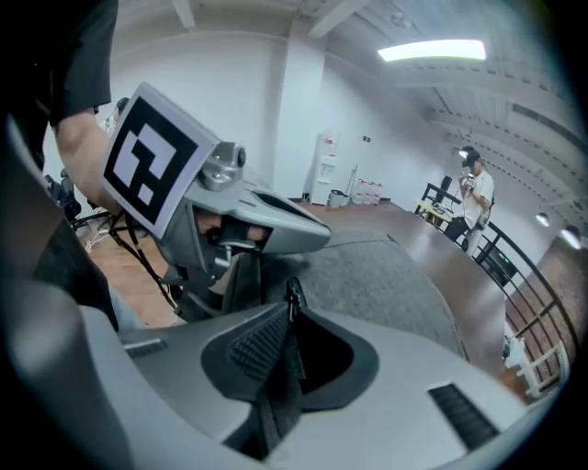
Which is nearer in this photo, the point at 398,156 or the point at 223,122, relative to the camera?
the point at 223,122

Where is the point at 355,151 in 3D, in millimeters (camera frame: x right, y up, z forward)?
(1201, 1604, 2346)

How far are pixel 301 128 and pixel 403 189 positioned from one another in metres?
3.572

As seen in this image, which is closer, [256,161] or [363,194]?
[256,161]

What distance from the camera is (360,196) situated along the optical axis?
9.226 ft

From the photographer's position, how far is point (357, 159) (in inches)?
97.02

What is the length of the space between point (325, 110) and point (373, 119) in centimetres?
106.2

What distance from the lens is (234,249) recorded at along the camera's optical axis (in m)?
0.111

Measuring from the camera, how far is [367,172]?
106.49 inches

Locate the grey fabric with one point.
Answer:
(368,274)

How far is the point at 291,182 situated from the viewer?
7.375ft

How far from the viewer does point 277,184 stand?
7.191ft

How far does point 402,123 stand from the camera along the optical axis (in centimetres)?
211.8

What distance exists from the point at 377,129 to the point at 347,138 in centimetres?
75.8

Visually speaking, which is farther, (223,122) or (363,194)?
(363,194)

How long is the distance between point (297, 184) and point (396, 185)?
2.970 meters

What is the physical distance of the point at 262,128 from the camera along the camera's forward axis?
173.9 cm

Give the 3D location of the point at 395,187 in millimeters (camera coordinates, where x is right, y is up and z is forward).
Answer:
(2846, 1260, 3255)
